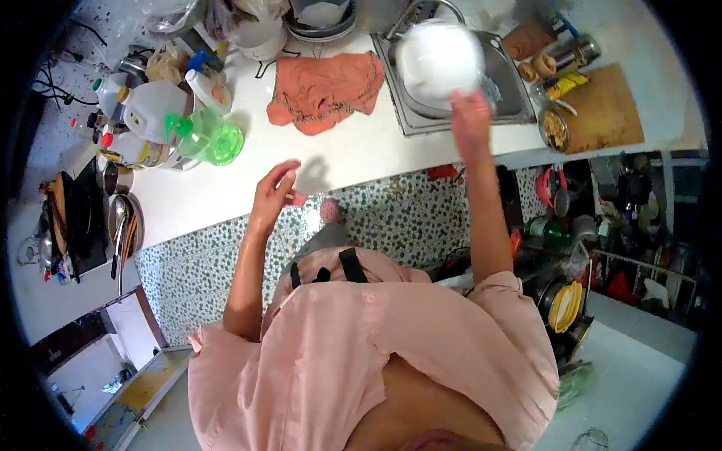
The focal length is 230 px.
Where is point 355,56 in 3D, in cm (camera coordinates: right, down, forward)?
(-2.0, -46.8, 54.7)

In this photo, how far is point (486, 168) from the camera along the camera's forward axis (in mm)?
317

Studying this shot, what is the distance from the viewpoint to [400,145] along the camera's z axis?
603 millimetres

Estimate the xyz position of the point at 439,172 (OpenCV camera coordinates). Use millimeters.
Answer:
(494, -303, 1416)

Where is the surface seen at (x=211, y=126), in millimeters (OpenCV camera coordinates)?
(-366, -227, 442)

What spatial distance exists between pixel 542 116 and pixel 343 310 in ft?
3.036

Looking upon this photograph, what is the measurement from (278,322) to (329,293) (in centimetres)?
8.2

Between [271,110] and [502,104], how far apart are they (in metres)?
0.890

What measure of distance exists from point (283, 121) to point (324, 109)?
4.47 inches

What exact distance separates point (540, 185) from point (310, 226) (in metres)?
1.824

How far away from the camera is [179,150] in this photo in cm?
41.7

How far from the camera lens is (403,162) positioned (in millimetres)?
613

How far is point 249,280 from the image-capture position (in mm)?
347

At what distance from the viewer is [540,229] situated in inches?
52.40

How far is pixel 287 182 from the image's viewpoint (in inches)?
14.65

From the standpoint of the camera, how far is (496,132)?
4.080ft

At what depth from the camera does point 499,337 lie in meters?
0.220

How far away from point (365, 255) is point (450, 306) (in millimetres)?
205
